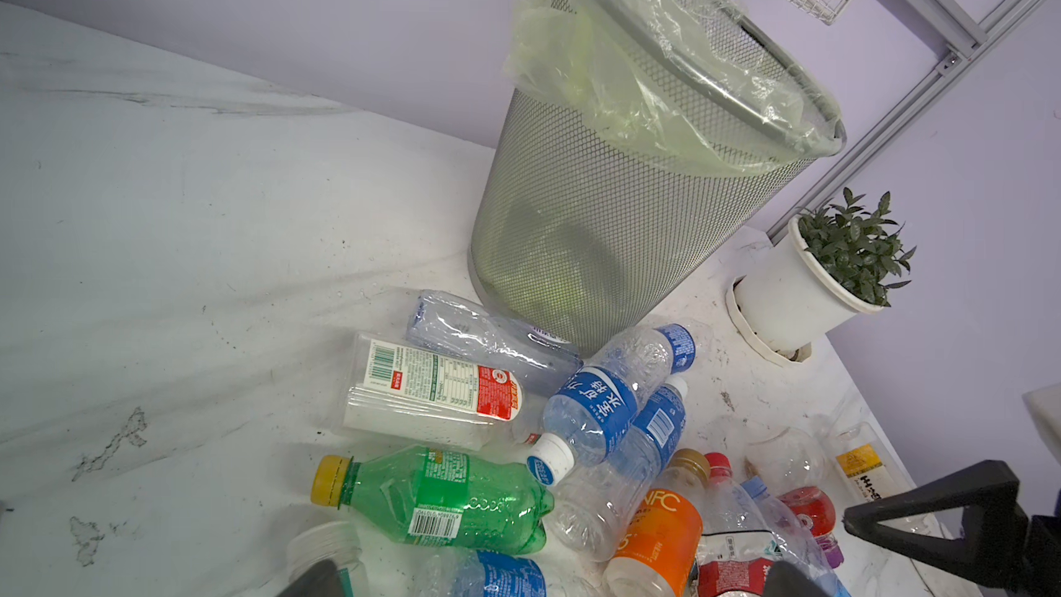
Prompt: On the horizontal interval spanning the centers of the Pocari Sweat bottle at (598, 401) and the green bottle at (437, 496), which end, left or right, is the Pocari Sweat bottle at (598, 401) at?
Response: right

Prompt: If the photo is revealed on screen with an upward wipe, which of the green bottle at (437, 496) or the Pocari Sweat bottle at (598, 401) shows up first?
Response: the green bottle

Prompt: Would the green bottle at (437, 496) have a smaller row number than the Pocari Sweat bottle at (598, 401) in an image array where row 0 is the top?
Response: no

